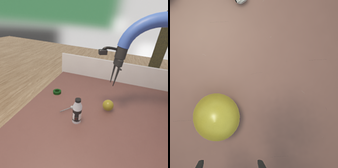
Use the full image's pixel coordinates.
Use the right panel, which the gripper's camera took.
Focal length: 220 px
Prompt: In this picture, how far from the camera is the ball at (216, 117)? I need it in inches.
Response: approximately 10.8in

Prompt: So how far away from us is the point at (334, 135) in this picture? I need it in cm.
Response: approximately 36.5cm

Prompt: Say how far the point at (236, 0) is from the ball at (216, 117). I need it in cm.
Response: approximately 17.2cm

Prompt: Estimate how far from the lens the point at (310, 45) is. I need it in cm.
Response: approximately 34.5cm

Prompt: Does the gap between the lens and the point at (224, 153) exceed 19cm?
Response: yes

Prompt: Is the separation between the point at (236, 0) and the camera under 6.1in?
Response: no

